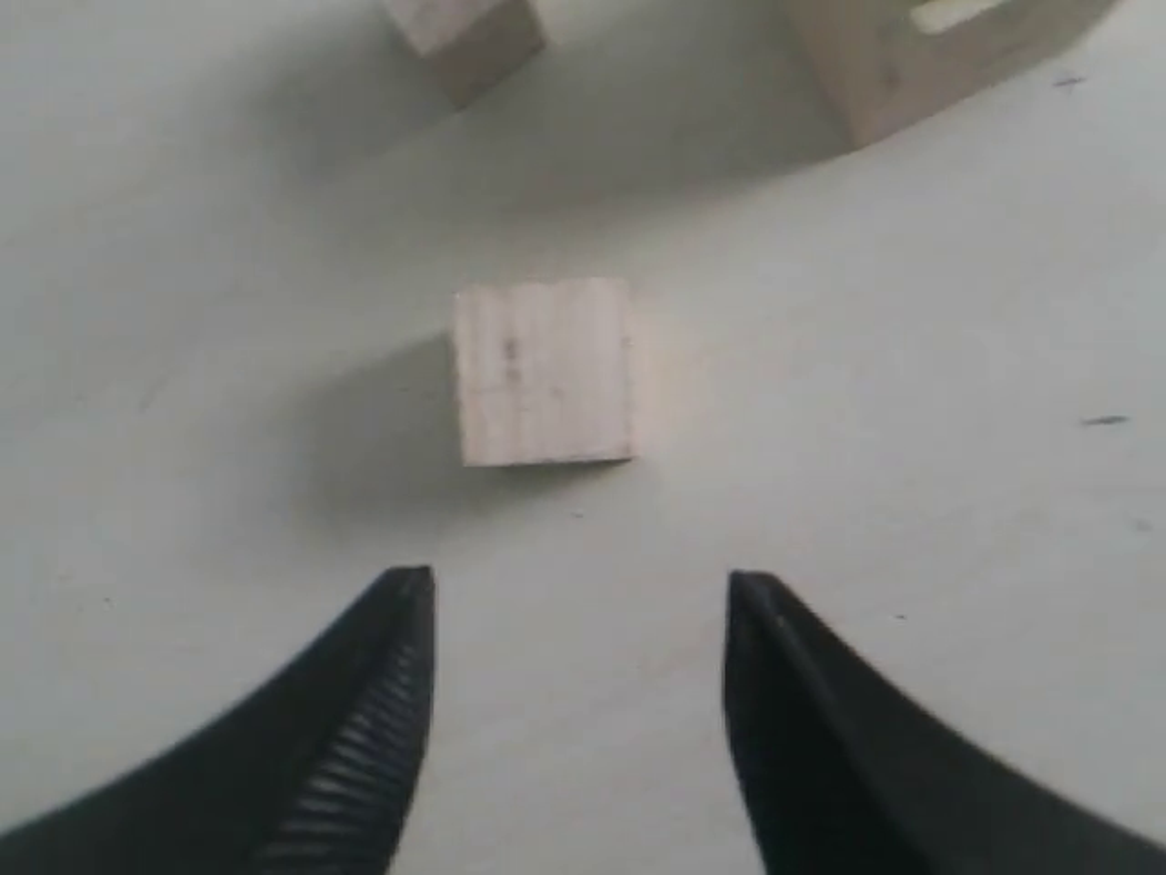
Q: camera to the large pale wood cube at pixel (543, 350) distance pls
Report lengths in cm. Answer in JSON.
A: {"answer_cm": 24.3}
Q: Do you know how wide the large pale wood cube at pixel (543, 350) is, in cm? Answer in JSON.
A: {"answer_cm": 4.7}
